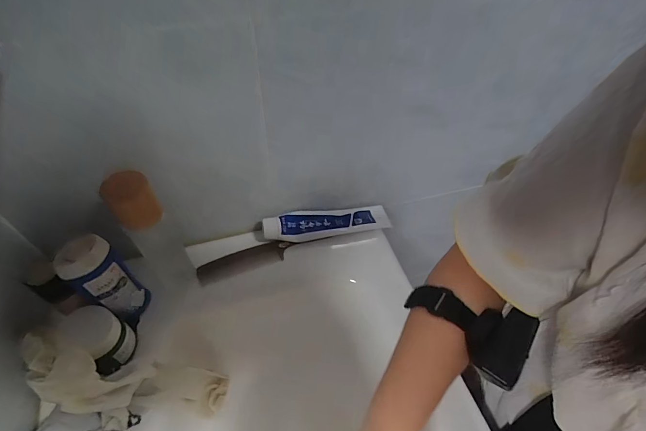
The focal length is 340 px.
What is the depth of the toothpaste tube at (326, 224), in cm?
51.5
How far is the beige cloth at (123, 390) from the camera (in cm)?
40.5
